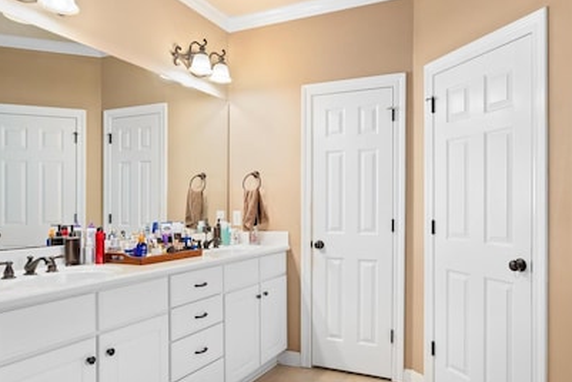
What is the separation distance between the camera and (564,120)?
1.79m

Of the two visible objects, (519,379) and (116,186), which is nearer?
(519,379)

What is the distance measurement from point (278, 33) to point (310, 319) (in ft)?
7.42

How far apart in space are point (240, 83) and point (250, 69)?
0.14 metres

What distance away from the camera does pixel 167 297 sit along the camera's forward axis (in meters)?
2.08

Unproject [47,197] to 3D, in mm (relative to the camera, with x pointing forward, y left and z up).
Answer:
(2203, 1219, -38)

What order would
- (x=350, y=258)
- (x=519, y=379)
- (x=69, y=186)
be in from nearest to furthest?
(x=519, y=379)
(x=69, y=186)
(x=350, y=258)

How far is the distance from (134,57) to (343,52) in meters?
1.44

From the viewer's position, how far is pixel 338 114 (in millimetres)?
3060

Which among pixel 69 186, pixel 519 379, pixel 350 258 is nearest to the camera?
pixel 519 379

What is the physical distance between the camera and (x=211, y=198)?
3.30 meters

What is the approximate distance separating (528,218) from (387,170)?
107cm

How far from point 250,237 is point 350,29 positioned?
1742 mm

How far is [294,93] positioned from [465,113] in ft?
4.40

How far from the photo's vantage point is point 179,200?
305cm

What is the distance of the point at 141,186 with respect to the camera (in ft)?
9.09

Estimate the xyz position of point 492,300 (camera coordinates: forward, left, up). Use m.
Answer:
(2.14, -1.12, -0.59)

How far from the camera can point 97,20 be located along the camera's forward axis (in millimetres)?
2475

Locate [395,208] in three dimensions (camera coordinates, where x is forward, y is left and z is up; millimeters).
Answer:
(2839, -775, -128)

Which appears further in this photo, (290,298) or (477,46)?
(290,298)

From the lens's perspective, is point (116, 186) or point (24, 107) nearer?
point (24, 107)

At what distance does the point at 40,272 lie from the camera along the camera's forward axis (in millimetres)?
2017

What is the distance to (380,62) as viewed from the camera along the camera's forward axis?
2958 mm
